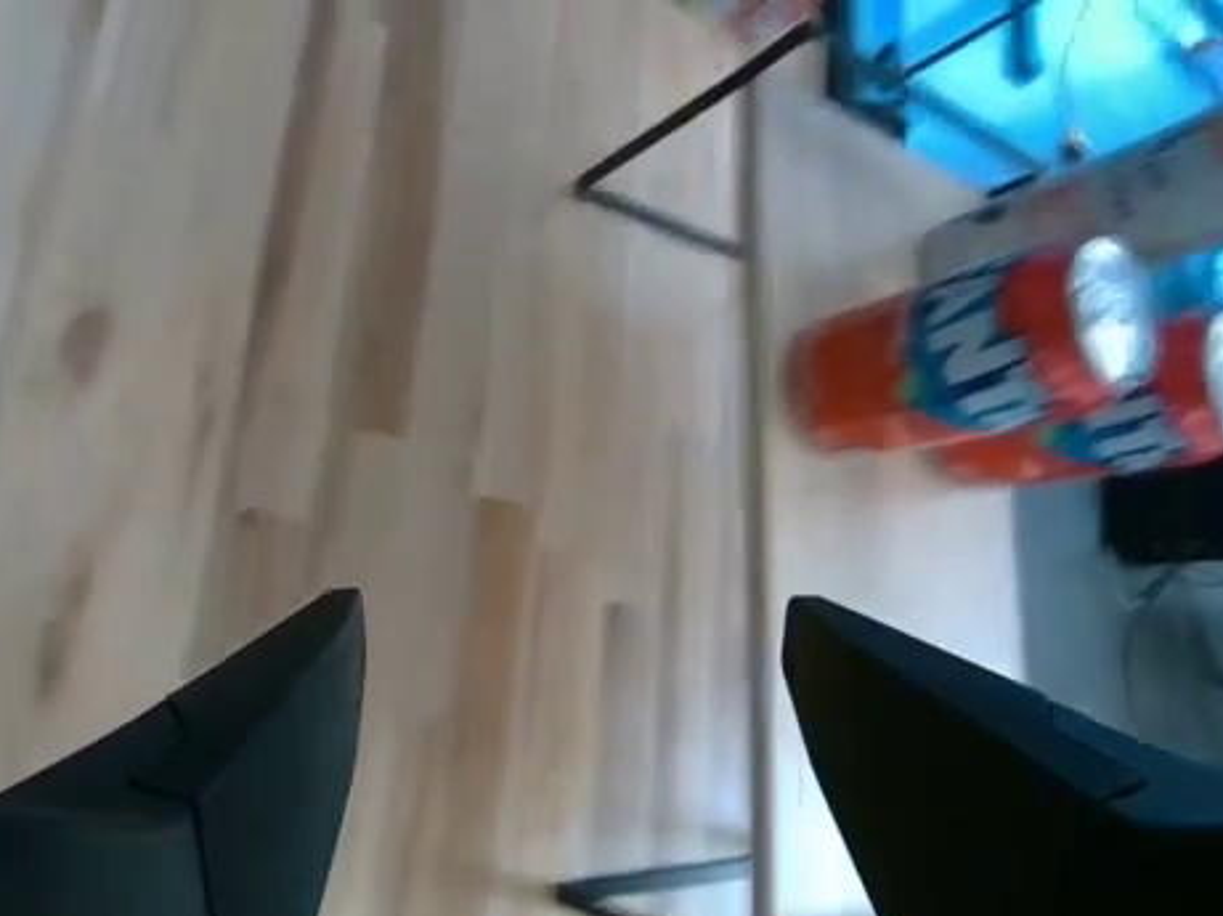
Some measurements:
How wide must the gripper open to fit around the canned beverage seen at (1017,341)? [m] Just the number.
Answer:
0.059
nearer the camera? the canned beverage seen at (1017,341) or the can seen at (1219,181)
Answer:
canned beverage
